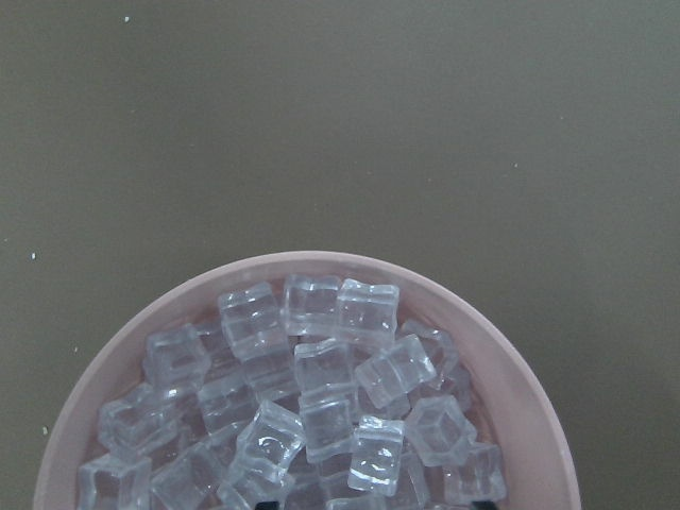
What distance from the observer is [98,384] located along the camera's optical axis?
18.9cm

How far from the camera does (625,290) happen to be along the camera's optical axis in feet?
0.94

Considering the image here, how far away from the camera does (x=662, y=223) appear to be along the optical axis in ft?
0.95

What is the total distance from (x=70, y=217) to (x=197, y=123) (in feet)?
0.30

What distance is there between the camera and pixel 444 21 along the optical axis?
0.30 metres

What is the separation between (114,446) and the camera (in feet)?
0.66

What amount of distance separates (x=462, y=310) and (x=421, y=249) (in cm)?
10.5

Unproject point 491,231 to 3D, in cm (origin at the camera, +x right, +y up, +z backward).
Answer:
(8.8, 1.6, -28.9)

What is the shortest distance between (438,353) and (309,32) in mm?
210

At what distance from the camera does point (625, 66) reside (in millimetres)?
302

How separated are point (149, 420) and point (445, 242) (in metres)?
0.18

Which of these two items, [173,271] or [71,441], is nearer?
[71,441]

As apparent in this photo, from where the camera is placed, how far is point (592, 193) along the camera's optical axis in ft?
0.96

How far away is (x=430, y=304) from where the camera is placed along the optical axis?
0.663 ft

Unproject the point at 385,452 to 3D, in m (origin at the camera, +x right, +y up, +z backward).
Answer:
(0.019, -0.082, -0.209)

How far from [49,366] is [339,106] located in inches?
8.82

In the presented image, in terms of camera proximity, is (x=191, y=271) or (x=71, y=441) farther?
(x=191, y=271)

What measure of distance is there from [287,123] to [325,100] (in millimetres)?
27

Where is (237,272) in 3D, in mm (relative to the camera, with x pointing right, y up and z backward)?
(-40, -6, -192)

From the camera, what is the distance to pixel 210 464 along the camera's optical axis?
21.2 centimetres

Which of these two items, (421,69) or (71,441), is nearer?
(71,441)
